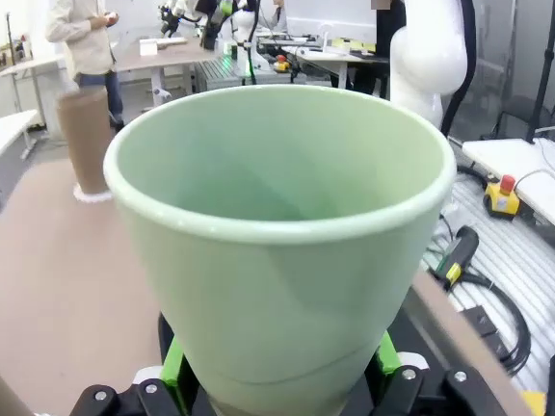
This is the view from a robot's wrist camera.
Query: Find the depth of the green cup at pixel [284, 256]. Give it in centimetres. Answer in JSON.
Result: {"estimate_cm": 5}
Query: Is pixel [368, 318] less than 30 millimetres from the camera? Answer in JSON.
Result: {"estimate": false}
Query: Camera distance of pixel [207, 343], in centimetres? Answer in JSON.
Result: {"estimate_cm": 7}
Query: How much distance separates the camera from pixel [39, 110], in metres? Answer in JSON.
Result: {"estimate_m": 2.91}
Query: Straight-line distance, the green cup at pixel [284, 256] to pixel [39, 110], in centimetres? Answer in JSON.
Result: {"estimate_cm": 390}
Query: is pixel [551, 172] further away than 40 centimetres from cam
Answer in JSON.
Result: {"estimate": true}
